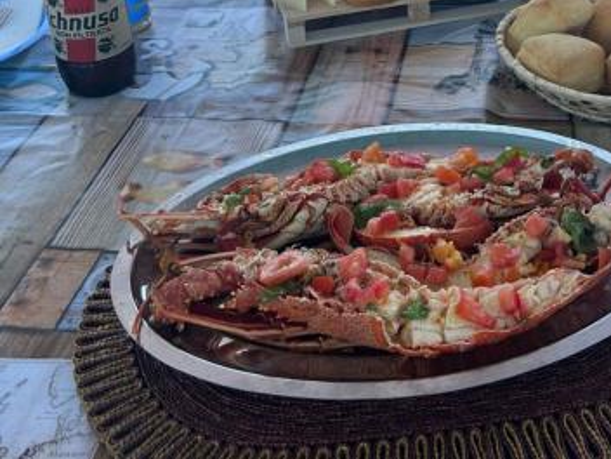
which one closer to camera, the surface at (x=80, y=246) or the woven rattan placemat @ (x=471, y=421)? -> woven rattan placemat @ (x=471, y=421)
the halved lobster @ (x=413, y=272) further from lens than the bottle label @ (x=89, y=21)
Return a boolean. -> false
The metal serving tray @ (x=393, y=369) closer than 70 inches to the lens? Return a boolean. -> true
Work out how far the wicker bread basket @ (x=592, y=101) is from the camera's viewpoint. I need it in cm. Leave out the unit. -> 115
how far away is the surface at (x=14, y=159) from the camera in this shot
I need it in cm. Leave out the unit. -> 119
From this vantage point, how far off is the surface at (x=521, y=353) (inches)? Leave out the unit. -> 34
